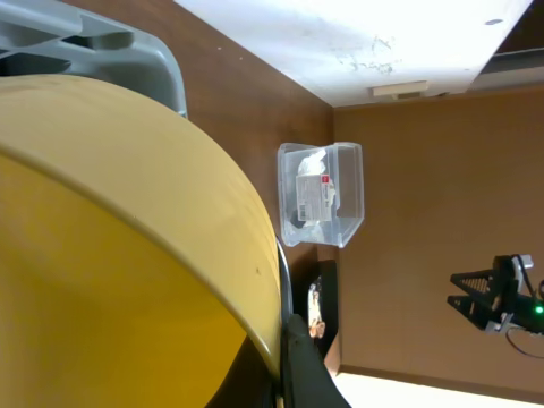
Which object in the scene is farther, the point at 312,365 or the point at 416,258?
the point at 416,258

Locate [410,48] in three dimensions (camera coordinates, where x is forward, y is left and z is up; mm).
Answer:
(580, -222, 249)

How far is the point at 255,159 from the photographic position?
0.565 meters

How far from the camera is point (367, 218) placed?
1.108 m

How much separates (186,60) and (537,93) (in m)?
0.938

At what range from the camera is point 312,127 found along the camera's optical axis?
0.883m

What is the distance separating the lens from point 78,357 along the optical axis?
146 mm

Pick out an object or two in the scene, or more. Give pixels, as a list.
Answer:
- bowl [66,251]

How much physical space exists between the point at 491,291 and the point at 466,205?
1.433ft

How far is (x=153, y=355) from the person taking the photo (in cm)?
14.8

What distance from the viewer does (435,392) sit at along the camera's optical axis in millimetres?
1052

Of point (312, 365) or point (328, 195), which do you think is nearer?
point (312, 365)

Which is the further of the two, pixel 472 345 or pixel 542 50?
pixel 472 345

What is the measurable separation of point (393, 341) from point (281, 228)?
66.8 centimetres

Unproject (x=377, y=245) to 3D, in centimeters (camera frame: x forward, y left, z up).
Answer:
(109.9, -31.9, -12.4)

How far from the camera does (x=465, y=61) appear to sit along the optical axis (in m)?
0.673

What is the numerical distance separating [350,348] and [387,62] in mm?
867

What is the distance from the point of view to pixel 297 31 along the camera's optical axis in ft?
1.602
